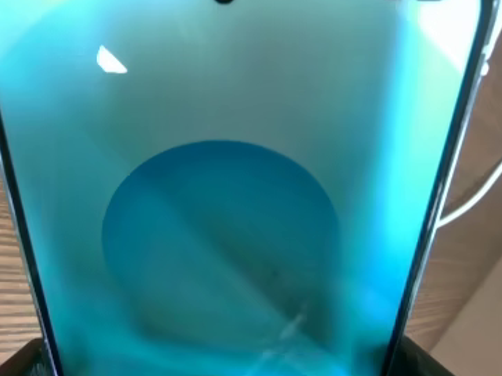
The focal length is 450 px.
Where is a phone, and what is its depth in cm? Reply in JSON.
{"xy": [228, 94], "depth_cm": 6.7}
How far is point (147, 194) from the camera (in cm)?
7.4
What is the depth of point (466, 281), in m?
0.709
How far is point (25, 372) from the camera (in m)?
0.077
